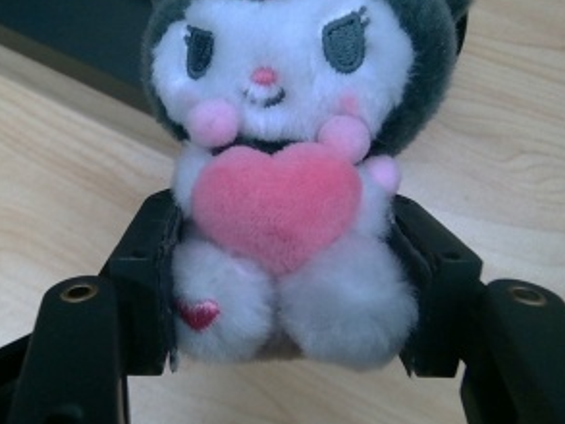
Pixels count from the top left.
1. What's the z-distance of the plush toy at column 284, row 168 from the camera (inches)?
3.0
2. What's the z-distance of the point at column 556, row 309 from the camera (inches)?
2.8
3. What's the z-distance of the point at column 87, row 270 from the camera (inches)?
7.1
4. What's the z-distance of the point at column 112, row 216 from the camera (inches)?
7.3
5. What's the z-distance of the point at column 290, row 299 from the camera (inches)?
3.1
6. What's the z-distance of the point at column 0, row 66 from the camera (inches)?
7.9
